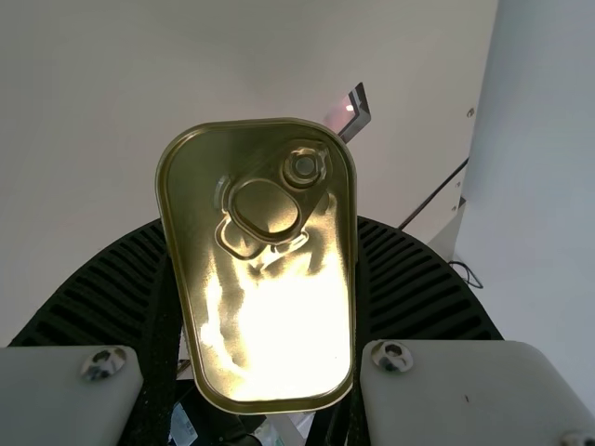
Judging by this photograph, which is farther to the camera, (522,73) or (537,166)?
(537,166)

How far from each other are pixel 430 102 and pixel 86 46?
38.5cm

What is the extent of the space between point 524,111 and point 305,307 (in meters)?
0.585

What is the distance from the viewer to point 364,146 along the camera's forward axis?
412 mm

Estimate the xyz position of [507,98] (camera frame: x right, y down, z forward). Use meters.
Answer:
(0.320, -0.182, 0.548)

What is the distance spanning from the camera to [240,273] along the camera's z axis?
0.104 meters

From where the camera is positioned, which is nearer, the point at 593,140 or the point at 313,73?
the point at 313,73

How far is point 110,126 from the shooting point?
0.688 feet

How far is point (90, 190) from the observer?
0.228 metres

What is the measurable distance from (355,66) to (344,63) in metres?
0.016

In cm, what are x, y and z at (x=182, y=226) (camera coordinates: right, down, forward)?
(-3.1, 0.2, 9.9)

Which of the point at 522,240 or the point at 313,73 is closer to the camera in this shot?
the point at 313,73

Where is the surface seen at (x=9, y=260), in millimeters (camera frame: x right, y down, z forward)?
(-178, 27, 222)

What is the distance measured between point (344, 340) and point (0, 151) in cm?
19.3

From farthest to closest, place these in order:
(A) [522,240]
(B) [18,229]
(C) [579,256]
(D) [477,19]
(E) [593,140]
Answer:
(A) [522,240] → (C) [579,256] → (E) [593,140] → (D) [477,19] → (B) [18,229]

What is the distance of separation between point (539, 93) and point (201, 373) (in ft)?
1.890

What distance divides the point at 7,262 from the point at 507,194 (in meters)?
0.796

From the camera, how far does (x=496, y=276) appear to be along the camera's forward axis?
104.9 cm

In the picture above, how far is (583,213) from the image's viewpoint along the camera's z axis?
60.2cm

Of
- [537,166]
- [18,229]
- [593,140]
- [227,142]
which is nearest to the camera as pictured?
[227,142]

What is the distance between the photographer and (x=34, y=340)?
0.251 ft

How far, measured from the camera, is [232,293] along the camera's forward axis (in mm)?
105

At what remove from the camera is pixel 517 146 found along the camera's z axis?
0.612m
